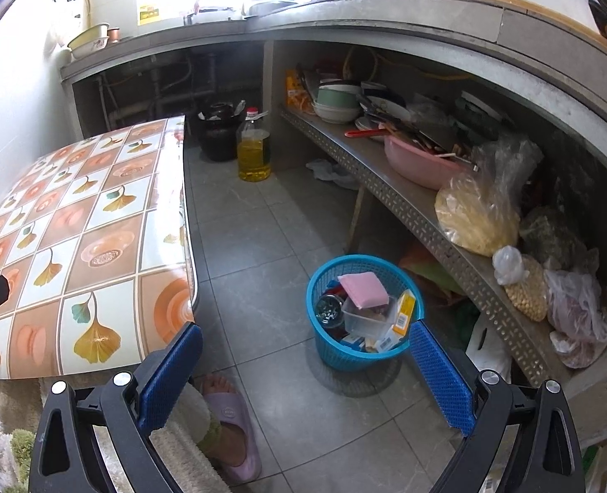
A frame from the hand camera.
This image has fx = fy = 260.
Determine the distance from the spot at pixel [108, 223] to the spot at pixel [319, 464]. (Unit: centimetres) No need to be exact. 63 centimetres
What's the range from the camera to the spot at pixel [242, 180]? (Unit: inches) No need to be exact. 47 inches
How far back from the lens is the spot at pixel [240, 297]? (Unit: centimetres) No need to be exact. 75 centimetres
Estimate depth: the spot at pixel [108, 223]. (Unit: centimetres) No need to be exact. 24 centimetres
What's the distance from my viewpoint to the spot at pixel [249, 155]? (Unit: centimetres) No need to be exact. 112 centimetres
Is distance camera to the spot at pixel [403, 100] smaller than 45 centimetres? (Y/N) N
